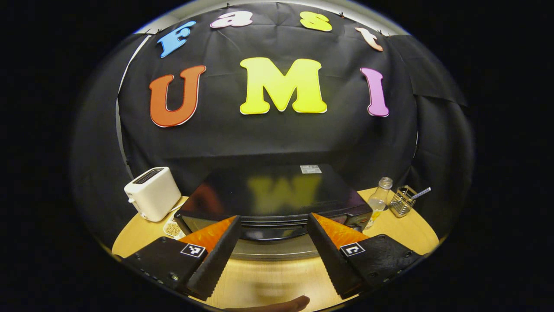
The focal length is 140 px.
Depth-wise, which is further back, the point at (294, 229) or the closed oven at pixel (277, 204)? The closed oven at pixel (277, 204)
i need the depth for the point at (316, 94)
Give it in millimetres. About 452mm
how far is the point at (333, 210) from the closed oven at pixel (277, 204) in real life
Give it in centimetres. About 8.4cm
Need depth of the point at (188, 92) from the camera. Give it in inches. About 16.0in
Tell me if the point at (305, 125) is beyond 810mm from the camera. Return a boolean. False
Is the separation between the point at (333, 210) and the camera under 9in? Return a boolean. True
